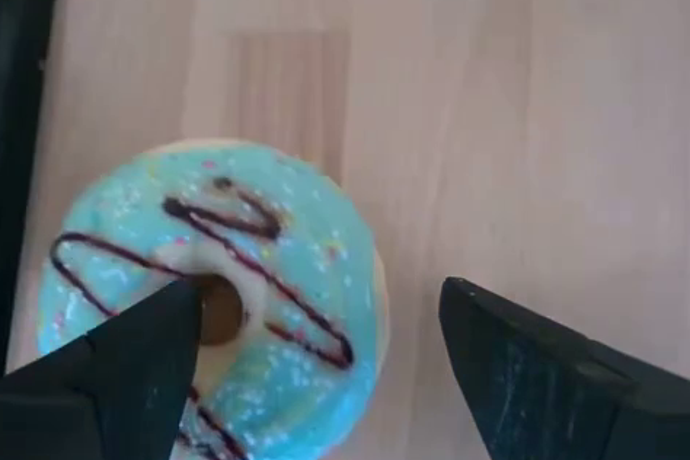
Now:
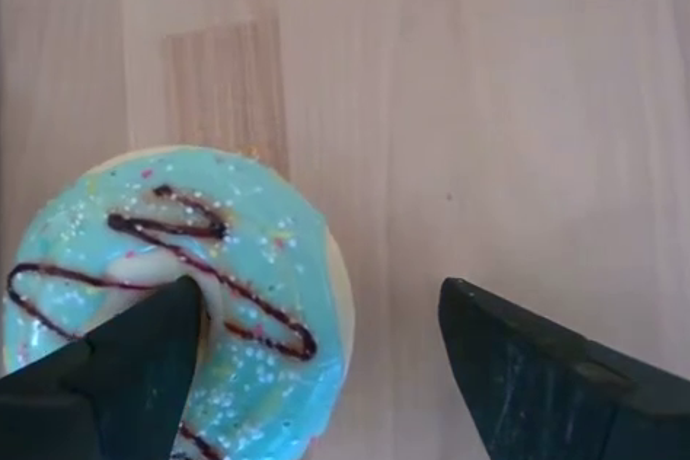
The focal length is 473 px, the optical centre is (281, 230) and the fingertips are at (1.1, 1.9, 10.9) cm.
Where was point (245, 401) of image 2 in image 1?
[276, 401]
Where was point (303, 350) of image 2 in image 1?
[341, 358]
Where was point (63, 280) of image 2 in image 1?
[110, 255]
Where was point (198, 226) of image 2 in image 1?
[253, 224]
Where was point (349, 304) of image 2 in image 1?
[386, 322]
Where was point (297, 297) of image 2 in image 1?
[341, 307]
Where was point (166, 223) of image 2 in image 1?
[222, 215]
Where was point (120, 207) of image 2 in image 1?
[178, 192]
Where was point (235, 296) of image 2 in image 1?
[280, 297]
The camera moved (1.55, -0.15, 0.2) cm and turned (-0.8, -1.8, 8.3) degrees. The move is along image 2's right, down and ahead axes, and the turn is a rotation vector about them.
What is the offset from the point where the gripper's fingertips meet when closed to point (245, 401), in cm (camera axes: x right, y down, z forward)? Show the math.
In image 1: (276, 401)
Lens distortion: small
With the camera's turn undone = (276, 401) rotated by (0.8, 1.8, -8.3) degrees = (315, 392)
Parallax in x = 315 - 245 = 70 px
Pixels from centre = 315 - 281 = 34 px
Depth = (focal length * move right - pixels from centre * move ahead) / parallax = (473 * 1.55 - 34 * 0.2) / 70 = (733.15 - 6.8) / 70 = 726.35 / 70 = 10.4 cm
Right of the camera = (x - centre x) * depth / focal length = (245 - 281) * 10.4 / 473 = -0.8 cm
Down from the camera = (y - centre y) * depth / focal length = (401 - 230) * 10.4 / 473 = 3.8 cm
From the fingertips = (right, down, depth) - fingertips = (-0.8, 3.8, 10.4) - (1.1, 1.9, 10.9) = (-1.9, 1.9, -0.5) cm
Is that point where the fingertips would close? maybe
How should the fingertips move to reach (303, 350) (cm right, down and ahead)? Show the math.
In image 1: (341, 358)
Lens distortion: small
With the camera's turn undone = (341, 358) rotated by (0.8, 1.8, -8.3) degrees = (373, 341)
Parallax in x = 373 - 303 = 70 px
Pixels from centre = 373 - 281 = 92 px
Depth = (focal length * move right - pixels from centre * move ahead) / parallax = (473 * 1.55 - 92 * 0.2) / 70 = (733.15 - 18.4) / 70 = 714.75 / 70 = 10.2 cm
Right of the camera = (x - centre x) * depth / focal length = (303 - 281) * 10.2 / 473 = 0.5 cm
Down from the camera = (y - centre y) * depth / focal length = (350 - 230) * 10.2 / 473 = 2.6 cm
From the fingertips = (right, down, depth) - fingertips = (0.5, 2.6, 10.2) - (1.1, 1.9, 10.9) = (-0.6, 0.7, -0.7) cm
Is that point where the fingertips would close? yes
